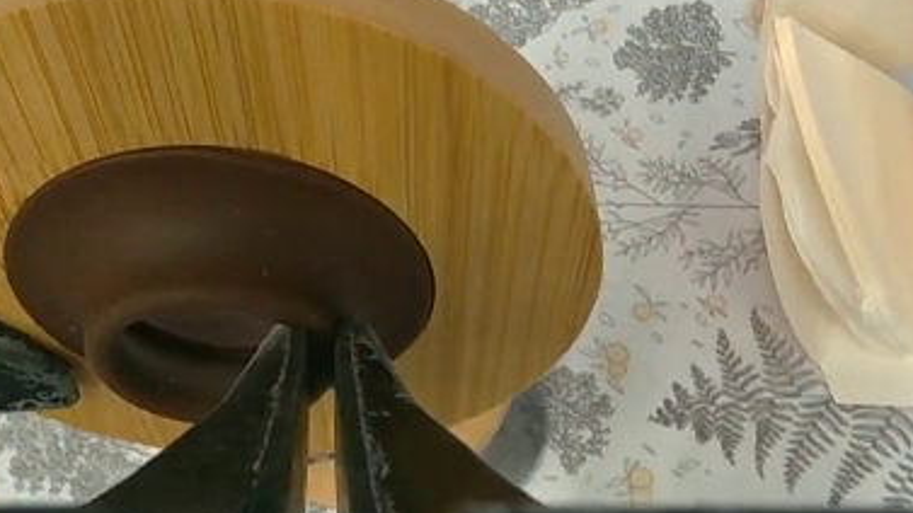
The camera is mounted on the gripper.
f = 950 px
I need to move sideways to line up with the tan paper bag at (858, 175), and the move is 0.205 m to the right.
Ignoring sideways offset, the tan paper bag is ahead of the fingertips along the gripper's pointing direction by 0.164 m.
